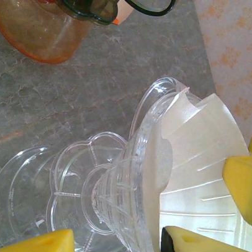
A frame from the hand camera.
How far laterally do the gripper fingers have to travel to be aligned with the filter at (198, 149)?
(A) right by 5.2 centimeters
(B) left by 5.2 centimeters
A

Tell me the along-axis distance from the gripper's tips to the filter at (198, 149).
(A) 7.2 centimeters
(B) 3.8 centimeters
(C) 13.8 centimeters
A

